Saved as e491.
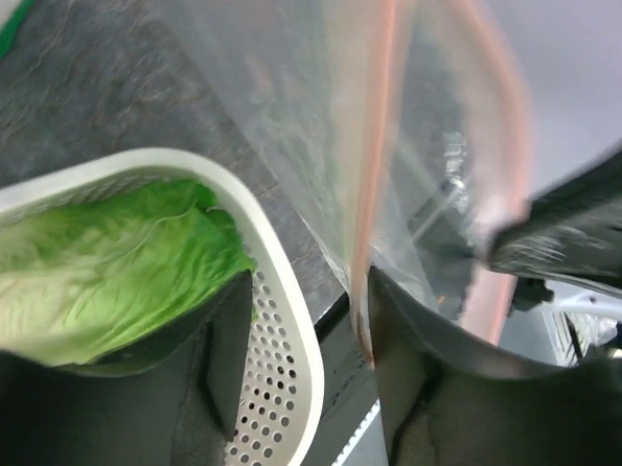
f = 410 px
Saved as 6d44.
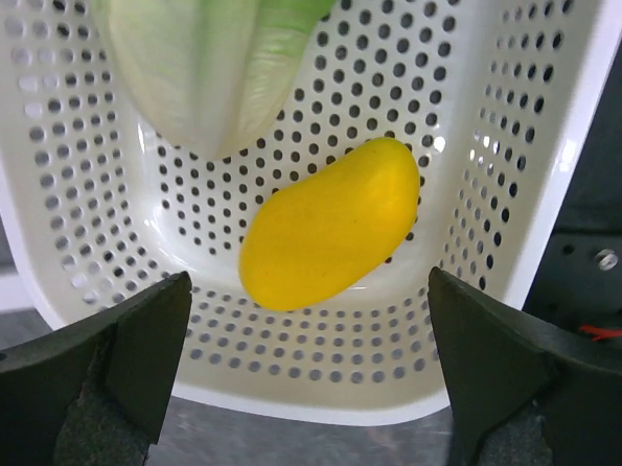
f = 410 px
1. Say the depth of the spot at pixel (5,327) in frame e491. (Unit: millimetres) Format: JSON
{"value_mm": 177}
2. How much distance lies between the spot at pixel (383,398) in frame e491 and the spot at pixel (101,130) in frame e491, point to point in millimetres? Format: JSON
{"value_mm": 265}
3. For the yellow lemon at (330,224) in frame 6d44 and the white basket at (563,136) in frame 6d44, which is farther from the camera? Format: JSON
{"value": "yellow lemon"}
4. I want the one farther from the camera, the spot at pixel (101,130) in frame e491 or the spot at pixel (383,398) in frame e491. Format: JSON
{"value": "spot at pixel (101,130) in frame e491"}
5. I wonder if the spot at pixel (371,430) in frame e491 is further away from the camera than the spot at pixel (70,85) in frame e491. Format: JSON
{"value": true}
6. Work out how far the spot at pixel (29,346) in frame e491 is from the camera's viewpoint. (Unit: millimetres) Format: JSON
{"value_mm": 181}
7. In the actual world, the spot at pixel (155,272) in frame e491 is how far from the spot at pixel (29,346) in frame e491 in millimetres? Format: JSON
{"value_mm": 61}
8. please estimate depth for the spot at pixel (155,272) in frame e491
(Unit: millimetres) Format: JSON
{"value_mm": 206}
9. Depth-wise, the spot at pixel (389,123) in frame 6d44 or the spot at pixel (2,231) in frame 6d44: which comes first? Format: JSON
{"value": "spot at pixel (389,123) in frame 6d44"}
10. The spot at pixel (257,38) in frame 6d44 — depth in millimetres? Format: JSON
{"value_mm": 154}
